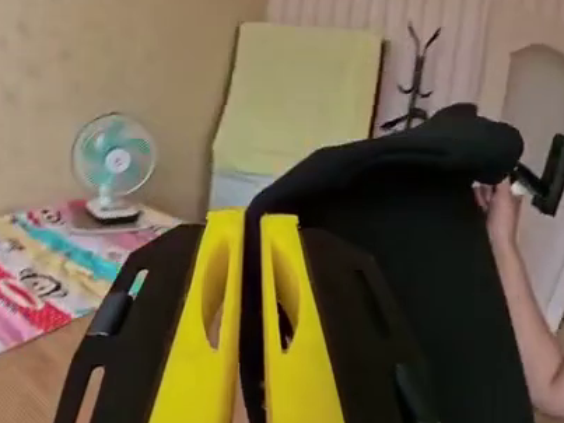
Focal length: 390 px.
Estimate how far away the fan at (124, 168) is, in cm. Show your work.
True size ≈ 37.1 cm
Opposite edges: (74, 168), (153, 168)
Size in pixels = 153 - 74 = 79 px
Distance from the camera = focal length · true size / size in pixels = 390 · 37.1 / 79 = 183.2 cm
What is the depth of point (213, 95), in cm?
268.4
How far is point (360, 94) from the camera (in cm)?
242.8
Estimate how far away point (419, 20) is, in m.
2.371
